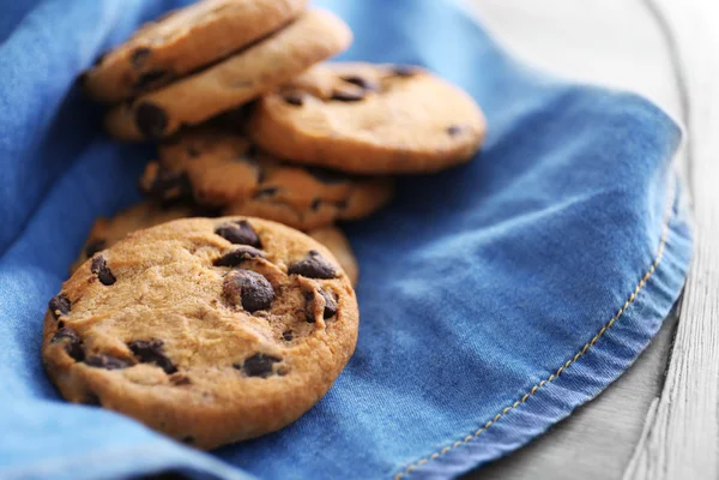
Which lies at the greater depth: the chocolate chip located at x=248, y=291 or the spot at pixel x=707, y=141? spot at pixel x=707, y=141
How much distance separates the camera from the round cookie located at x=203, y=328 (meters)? 0.216
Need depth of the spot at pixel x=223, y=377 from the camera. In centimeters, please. 20.7
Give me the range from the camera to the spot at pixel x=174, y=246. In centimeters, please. 23.6
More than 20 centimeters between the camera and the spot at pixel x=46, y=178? Yes.
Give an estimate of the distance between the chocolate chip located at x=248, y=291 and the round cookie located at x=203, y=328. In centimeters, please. 1.3
